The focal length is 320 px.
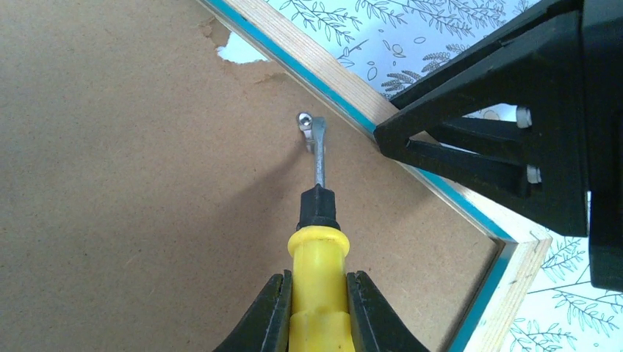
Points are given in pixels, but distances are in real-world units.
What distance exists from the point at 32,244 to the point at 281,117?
0.353ft

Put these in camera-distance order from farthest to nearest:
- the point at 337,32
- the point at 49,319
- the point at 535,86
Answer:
1. the point at 337,32
2. the point at 49,319
3. the point at 535,86

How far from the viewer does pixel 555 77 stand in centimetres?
8.0

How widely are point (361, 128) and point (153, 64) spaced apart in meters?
0.099

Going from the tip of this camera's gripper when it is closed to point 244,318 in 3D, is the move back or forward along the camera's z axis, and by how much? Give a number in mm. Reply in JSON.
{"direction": "back", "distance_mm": 29}

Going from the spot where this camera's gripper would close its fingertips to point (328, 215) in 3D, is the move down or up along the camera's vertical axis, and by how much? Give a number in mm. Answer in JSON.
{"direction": "up", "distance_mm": 21}

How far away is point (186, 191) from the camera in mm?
131

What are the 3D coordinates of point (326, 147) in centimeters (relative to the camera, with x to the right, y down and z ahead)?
(0.6, -1.3, 14.8)

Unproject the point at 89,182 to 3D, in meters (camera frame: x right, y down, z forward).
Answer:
(-0.088, 0.003, 0.124)

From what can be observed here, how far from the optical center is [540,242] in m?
0.150

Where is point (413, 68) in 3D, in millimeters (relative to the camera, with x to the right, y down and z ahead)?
(57, -60, 179)

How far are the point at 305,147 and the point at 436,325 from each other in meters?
0.099

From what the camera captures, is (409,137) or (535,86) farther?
(409,137)

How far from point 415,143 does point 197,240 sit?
100 millimetres

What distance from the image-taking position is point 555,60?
0.078 meters

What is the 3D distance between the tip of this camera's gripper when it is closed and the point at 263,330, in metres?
0.035

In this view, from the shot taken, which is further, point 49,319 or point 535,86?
point 49,319

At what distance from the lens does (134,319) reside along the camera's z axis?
4.61 inches

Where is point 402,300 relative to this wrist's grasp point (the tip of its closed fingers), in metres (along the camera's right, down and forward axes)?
(0.038, 0.021, 0.045)

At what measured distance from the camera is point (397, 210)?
14.9 centimetres

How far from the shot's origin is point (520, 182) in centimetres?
11.3

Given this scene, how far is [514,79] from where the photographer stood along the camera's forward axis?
0.287 feet

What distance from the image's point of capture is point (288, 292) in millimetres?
81

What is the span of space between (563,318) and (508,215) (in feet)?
0.229

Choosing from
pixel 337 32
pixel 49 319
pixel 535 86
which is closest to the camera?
pixel 535 86

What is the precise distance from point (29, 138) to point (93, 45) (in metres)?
0.047
